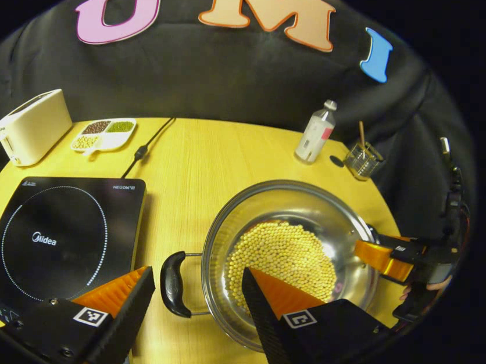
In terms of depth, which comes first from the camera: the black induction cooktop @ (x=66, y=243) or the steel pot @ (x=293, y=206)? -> the black induction cooktop
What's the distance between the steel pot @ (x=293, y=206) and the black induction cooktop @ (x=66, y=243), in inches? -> 13.2 inches
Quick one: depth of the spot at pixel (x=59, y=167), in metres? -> 0.256 metres
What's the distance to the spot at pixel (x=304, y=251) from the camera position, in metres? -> 0.272 metres
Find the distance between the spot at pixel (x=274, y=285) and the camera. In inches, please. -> 4.5 inches
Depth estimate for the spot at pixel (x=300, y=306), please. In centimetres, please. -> 8.3 centimetres
